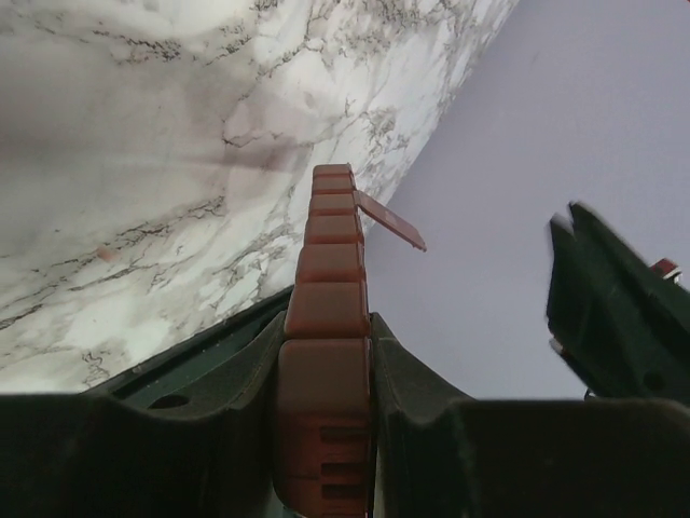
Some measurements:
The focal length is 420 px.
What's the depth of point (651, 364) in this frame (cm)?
18 centimetres

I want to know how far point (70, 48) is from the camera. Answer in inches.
4 inches

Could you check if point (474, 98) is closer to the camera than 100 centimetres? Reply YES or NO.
YES

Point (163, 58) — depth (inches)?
5 inches

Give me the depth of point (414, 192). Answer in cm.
79 centimetres

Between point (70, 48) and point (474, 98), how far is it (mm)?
731 millimetres

